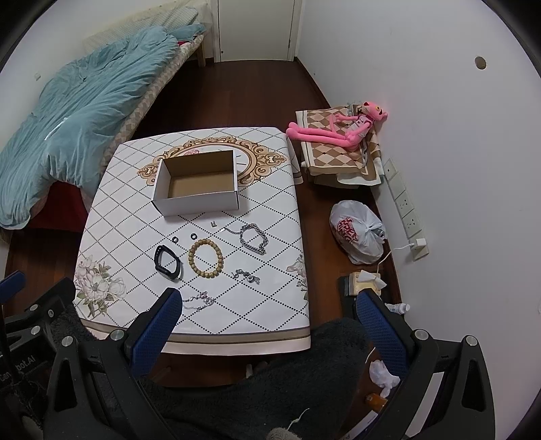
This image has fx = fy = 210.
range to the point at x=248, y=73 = 1623 millimetres
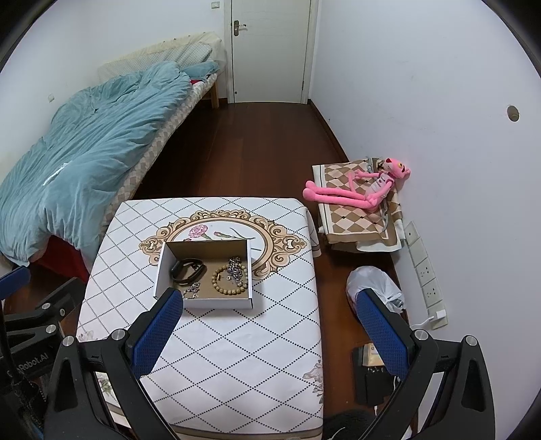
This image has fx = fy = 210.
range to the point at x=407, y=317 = 685 millimetres
